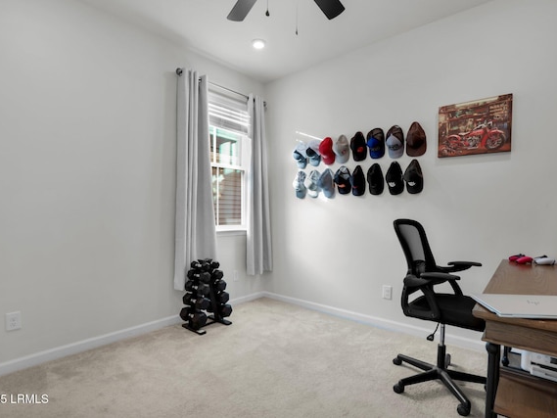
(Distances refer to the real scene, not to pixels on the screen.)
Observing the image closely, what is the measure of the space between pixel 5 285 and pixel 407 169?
3.15 meters

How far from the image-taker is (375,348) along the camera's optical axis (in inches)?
98.3

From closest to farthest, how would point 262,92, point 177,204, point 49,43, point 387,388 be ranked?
point 387,388
point 49,43
point 177,204
point 262,92

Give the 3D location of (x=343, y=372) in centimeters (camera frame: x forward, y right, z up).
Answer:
(213, 44, -111)

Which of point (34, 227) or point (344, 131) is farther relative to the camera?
point (344, 131)

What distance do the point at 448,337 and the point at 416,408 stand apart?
103 centimetres

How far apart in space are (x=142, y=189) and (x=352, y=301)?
229 centimetres

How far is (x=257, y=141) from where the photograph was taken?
3.73 m

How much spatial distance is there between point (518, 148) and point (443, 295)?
1231 millimetres

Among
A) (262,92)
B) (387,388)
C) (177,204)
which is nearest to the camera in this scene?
(387,388)

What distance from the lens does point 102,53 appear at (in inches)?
102

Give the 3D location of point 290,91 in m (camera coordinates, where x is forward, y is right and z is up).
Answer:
(3.74, 0.14, 1.40)

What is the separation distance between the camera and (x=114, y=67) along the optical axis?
2.67 metres

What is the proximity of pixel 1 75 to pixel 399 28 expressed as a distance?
3.08 meters

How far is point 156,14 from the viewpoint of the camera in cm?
262

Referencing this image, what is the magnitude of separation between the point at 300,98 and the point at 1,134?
2.70 metres

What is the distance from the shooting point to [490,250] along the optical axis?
2.37 m

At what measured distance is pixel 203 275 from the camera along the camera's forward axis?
287 centimetres

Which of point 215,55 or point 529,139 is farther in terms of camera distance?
point 215,55

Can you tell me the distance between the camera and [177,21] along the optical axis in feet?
8.91

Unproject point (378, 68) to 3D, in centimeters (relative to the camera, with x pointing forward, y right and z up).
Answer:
(299, 96, 135)

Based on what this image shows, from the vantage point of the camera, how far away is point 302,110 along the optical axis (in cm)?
360

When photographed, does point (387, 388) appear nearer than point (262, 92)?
Yes
